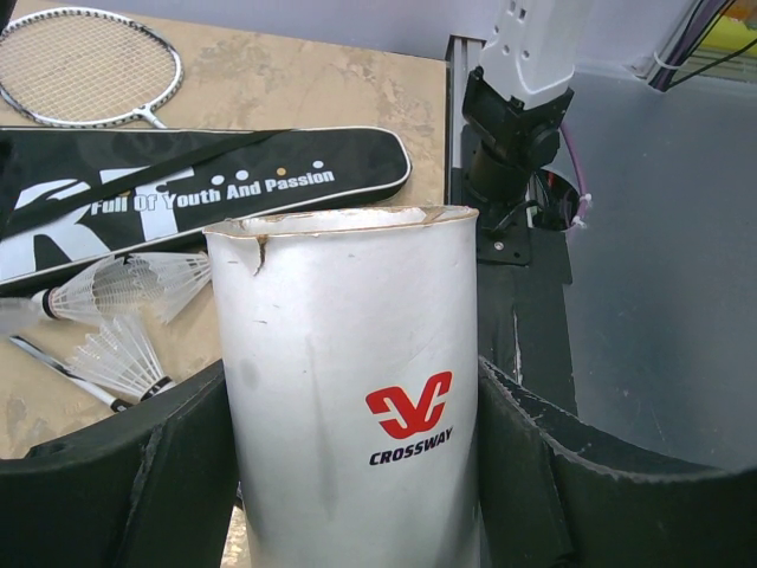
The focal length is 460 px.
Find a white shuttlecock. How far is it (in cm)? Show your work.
Location: (116, 357)
Edge pixels: (97, 332), (132, 397)
Apparent size = sqrt((132 - 97)^2 + (397 - 332)^2) = 74 px
True size ≈ 5.6 cm
Distance from the camera = focal length * true size / apparent size = 460 * 5.6 / 74 = 34.8 cm
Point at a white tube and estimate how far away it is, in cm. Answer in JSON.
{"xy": [348, 307], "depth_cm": 8.5}
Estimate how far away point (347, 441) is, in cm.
9.1
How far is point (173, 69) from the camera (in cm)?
57.2
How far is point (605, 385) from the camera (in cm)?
40.7
